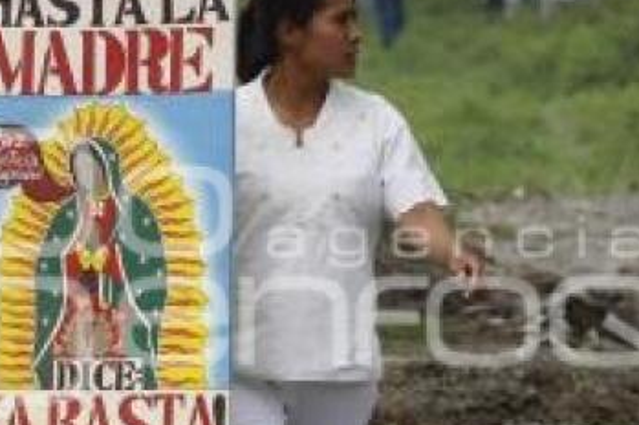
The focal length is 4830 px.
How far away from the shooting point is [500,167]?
2821cm

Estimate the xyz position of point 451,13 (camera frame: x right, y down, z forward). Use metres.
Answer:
(1.57, -2.36, 57.53)

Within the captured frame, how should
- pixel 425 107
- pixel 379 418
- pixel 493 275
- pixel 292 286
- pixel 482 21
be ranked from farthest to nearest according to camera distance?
pixel 482 21
pixel 425 107
pixel 493 275
pixel 379 418
pixel 292 286

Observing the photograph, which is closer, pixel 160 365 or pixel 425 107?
pixel 160 365

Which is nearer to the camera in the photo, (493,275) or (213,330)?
(213,330)

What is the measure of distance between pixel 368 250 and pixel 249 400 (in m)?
0.39

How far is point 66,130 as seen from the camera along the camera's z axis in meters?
9.89

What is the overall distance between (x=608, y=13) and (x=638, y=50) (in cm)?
465

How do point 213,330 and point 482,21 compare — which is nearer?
point 213,330

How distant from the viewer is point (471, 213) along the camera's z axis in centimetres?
2486

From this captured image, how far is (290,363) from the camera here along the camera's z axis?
9.79 metres

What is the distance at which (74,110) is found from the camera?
9877 mm

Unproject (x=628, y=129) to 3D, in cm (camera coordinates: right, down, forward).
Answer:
(198, -53, 3095)

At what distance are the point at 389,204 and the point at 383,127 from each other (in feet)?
0.55

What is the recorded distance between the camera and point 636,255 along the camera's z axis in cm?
2211

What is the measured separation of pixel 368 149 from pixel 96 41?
60cm

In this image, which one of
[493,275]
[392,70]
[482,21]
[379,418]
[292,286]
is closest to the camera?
[292,286]

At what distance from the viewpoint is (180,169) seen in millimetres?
9806

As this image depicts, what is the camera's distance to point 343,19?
9.88 m

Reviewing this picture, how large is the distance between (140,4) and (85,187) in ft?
1.29

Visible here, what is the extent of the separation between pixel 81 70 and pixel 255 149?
0.39 metres

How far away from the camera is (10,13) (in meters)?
9.99

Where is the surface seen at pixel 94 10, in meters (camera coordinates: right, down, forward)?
(-0.46, -0.42, 9.95)
